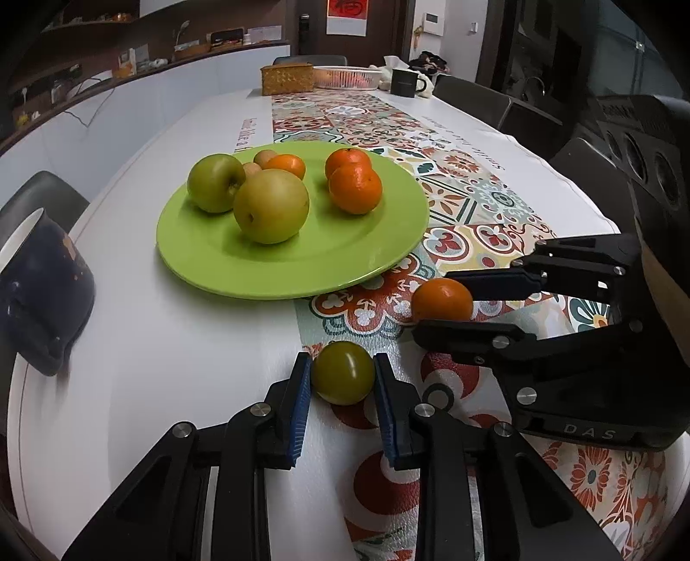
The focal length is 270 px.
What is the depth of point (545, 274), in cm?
11.0
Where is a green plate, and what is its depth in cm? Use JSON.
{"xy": [302, 263], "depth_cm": 15.3}
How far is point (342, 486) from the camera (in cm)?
9.3
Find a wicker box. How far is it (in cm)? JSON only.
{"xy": [287, 79], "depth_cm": 58.0}
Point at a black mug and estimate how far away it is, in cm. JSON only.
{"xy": [403, 82], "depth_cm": 62.9}
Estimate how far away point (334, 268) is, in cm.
14.7
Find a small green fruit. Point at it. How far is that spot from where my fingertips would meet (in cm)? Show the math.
Where the fingertips would meet: pixel (341, 362), depth ~ 13.1 cm
Small green fruit: pixel (343, 378), depth ~ 10.3 cm
Forward = object depth - fingertip depth = 10.3 - 13.1 = -2.8 cm
Right of the fingertips ~ 0.1 cm
Down from the fingertips ~ -0.1 cm
Straight-line distance = sqrt(forward**2 + right**2 + down**2) = sqrt((-2.8)**2 + 0.1**2 + (-0.1)**2) = 2.8 cm
